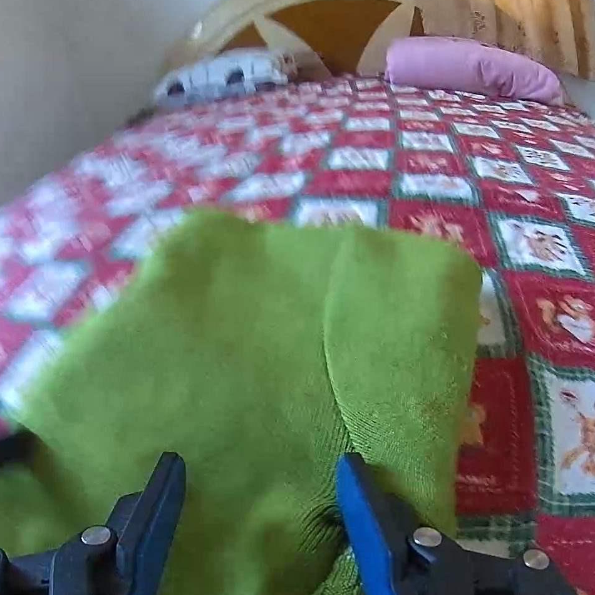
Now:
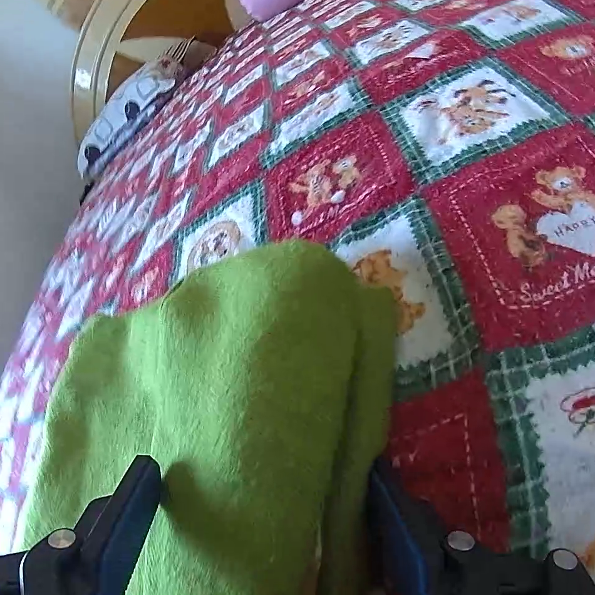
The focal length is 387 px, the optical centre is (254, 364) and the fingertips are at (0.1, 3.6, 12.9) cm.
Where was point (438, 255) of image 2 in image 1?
[506, 301]
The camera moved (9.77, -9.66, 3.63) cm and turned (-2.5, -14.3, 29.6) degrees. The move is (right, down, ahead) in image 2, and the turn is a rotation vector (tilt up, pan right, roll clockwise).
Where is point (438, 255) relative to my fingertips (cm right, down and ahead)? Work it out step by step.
Match in image 1: (506, 301)
Lens distortion: too large to triangulate
Estimated depth ≈ 13.1 cm
Right of the camera ≈ 7.0 cm
Down from the camera ≈ -4.1 cm
From the fingertips = (right, down, depth) - fingertips = (7.0, -4.1, 13.1) - (0.1, 3.6, 12.9) = (6.9, -7.7, 0.2) cm
Is that point where the fingertips would close? no
